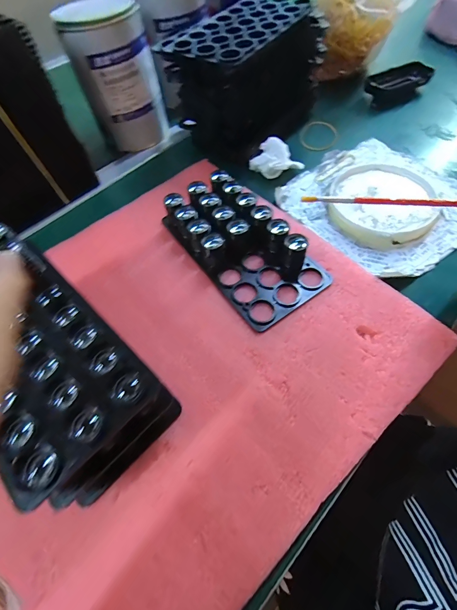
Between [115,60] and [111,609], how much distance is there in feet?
1.750

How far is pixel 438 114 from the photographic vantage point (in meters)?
0.461

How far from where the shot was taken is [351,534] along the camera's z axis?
0.372m

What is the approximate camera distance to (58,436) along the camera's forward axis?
0.184 metres

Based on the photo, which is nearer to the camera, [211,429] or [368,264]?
[211,429]

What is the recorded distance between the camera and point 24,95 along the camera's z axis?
0.322 meters

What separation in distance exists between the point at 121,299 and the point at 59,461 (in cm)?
16.6

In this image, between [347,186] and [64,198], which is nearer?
[347,186]

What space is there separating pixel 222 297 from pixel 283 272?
0.069 metres

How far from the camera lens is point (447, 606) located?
21.1 centimetres

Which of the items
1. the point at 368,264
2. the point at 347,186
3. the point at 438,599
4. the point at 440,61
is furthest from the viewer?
the point at 440,61

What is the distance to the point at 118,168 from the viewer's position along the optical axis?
48.4 centimetres

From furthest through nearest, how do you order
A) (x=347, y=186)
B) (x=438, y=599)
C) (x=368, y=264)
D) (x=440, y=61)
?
1. (x=440, y=61)
2. (x=347, y=186)
3. (x=368, y=264)
4. (x=438, y=599)

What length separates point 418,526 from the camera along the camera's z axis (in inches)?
10.94

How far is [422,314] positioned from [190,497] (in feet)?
0.828

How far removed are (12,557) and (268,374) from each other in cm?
22.2

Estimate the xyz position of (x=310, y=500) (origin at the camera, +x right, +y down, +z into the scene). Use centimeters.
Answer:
(5.9, 14.0, 21.5)

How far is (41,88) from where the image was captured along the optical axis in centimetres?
32.9

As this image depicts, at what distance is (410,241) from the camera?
1.096 ft

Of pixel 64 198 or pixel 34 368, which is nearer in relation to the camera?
pixel 34 368

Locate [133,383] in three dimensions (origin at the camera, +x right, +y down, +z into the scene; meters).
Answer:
(-0.063, 0.053, 0.201)

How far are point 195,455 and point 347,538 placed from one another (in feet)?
0.919

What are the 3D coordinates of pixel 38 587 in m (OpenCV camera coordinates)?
(-0.123, 0.184, 0.196)
